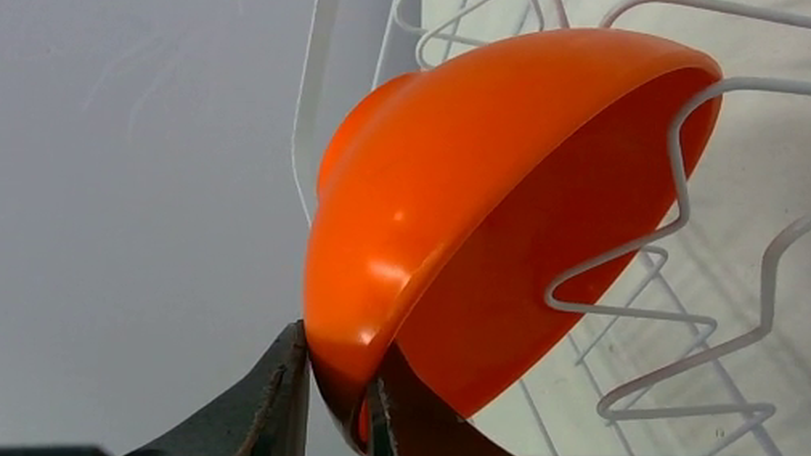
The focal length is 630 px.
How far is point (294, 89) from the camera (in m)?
0.452
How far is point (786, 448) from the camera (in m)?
0.206
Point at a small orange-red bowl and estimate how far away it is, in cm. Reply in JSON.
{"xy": [492, 169], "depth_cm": 10.3}
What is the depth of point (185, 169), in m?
0.435
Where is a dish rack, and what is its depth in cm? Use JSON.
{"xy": [728, 346], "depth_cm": 22.5}
